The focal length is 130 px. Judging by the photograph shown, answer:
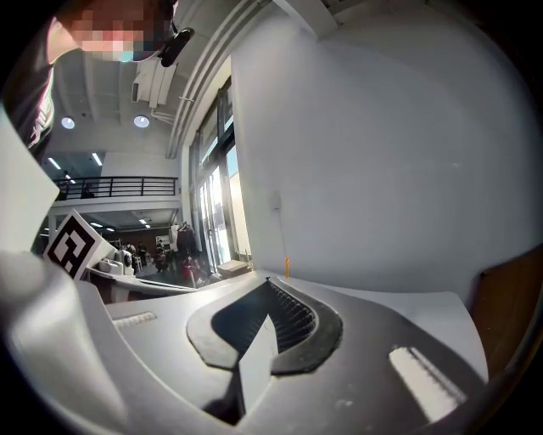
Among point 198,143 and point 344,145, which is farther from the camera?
point 198,143

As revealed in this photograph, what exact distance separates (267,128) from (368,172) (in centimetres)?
79.8

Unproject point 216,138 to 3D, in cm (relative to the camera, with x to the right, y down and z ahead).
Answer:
(-122.4, -170.5, 245.6)

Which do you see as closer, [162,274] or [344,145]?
[344,145]

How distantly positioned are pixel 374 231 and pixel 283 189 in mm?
571

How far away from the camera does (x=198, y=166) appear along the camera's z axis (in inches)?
121.62

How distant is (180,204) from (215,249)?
10.170 ft

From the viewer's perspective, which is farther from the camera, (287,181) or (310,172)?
(287,181)

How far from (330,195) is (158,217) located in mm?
6883

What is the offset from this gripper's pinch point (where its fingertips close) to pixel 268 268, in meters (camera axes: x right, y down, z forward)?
(-0.024, 0.371, 0.871)

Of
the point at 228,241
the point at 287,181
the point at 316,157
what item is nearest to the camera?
the point at 316,157

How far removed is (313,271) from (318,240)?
0.196 meters

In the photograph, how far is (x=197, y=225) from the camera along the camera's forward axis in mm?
3125

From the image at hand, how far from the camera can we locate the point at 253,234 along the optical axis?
107.9cm

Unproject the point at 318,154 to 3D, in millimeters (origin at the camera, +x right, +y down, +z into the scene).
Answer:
(255, -338, 649)

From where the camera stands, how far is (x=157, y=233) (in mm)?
5154

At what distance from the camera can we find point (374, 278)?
0.470 meters

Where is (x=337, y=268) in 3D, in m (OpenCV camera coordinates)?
(0.340, 0.280, 0.605)

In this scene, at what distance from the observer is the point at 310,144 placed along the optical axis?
677 mm

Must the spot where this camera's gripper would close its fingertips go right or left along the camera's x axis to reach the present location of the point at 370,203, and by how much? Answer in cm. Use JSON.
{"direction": "right", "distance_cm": 44.3}

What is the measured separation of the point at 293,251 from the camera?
80.9 centimetres

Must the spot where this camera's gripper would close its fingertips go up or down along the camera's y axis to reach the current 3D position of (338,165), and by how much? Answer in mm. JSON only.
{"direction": "up", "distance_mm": 306}

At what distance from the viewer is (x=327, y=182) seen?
0.631 metres

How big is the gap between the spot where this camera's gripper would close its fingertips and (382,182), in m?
0.623

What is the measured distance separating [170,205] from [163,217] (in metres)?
1.623

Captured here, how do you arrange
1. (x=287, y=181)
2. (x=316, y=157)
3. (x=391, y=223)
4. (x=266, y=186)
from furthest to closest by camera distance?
1. (x=266, y=186)
2. (x=287, y=181)
3. (x=316, y=157)
4. (x=391, y=223)

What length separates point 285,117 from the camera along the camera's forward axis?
77.9cm
